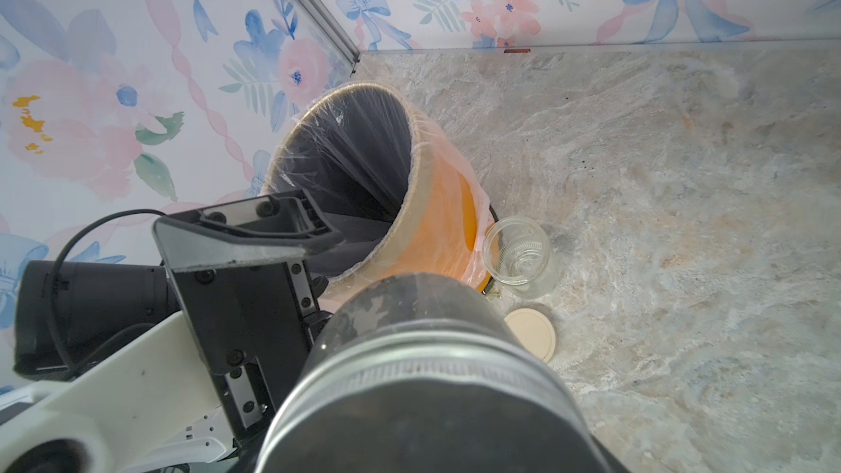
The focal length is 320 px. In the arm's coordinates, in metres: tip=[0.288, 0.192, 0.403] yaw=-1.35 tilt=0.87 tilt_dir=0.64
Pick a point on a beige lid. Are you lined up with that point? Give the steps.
Beige lid: at (532, 328)
Where the gripper would land if lowered straight down: (561, 392)
Gap right in the image: about -0.032 m
Gap up in the image: about 0.081 m
Image right, in the arm's axes = (cos(yaw), sin(yaw)) = (cos(-1.35), sin(-1.35)) = (0.219, -0.976)
Image up, in the arm's axes = (-sin(yaw), cos(yaw)) = (0.976, 0.219)
Move = gap right * image right + gap up * image up = -0.032 * (0.219, -0.976) + 0.081 * (0.976, 0.219) = (0.072, 0.049) m
Goal = tip + move = (0.288, 0.192) + (0.072, 0.049) = (0.360, 0.241) m
Distance to move = sqrt(0.072^2 + 0.049^2) = 0.087 m
Lined up (within 0.02 m)? 0.087 >= 0.02, so no
